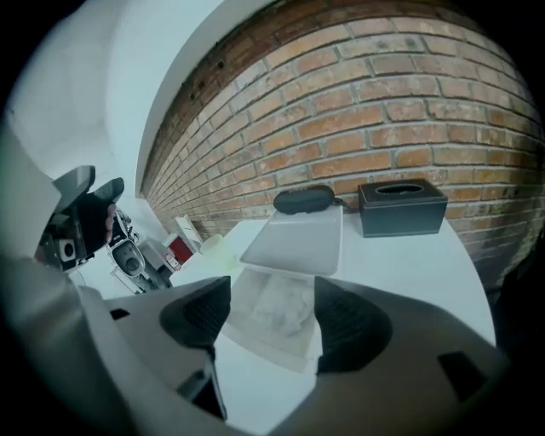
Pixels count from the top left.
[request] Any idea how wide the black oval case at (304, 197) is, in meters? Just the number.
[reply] 0.060
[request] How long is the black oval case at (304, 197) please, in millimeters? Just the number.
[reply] 152
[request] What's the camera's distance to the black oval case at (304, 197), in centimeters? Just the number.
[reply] 29.7
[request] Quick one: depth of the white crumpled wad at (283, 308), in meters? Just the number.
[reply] 0.191
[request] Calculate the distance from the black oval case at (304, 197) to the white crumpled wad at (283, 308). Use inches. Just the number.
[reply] 9.2
